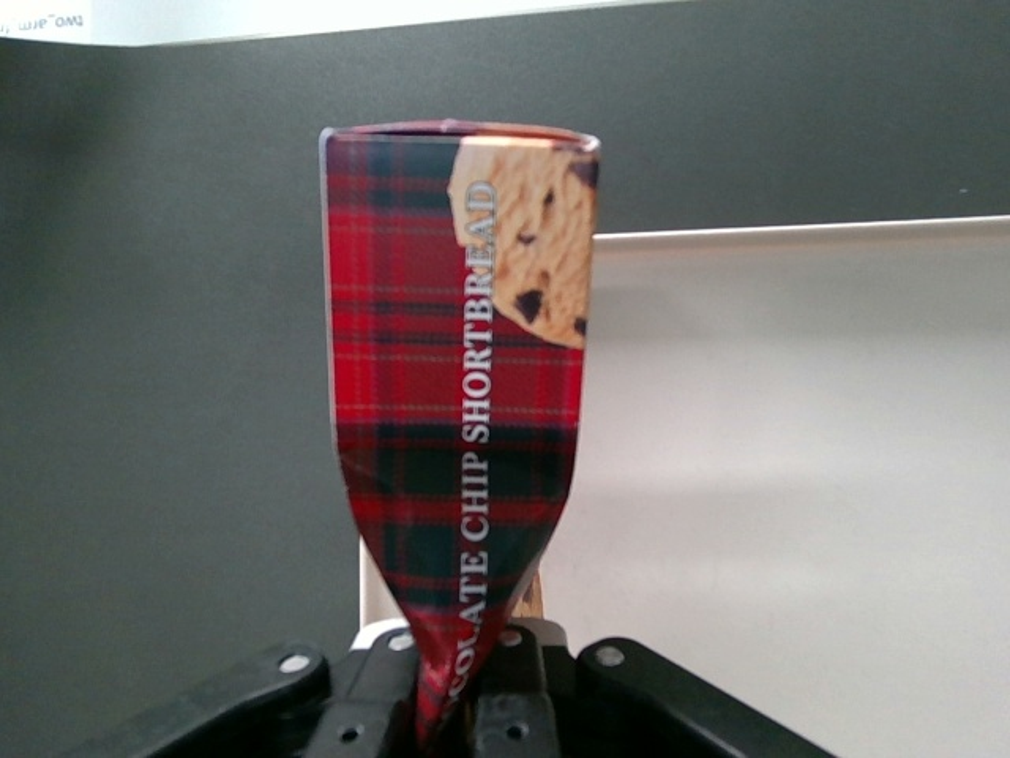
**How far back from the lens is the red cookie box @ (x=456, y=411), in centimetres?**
8.2 centimetres

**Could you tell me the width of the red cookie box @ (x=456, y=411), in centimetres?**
3.3 centimetres

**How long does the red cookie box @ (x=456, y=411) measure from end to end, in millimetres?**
85 millimetres

